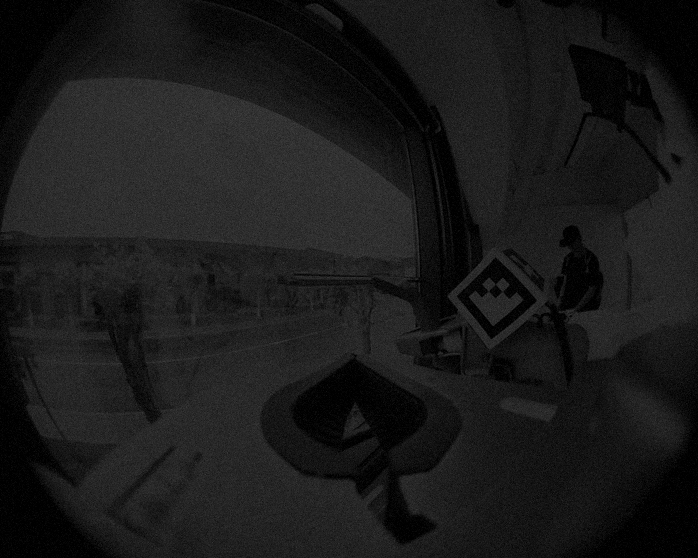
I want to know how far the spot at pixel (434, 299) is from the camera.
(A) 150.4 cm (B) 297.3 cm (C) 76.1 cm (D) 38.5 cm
D
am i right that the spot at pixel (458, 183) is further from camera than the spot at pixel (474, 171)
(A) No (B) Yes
A
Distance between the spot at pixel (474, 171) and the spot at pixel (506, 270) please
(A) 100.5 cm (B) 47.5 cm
A
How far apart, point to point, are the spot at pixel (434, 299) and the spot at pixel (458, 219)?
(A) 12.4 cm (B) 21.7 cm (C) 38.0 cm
B
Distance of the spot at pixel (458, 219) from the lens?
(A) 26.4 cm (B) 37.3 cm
B
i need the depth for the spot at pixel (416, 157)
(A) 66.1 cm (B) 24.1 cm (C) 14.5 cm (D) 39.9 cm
D
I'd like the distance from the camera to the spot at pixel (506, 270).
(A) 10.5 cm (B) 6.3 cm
A
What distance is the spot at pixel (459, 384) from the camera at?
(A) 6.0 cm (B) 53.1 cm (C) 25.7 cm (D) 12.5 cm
A
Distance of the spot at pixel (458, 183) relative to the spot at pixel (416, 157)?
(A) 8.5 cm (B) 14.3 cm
B
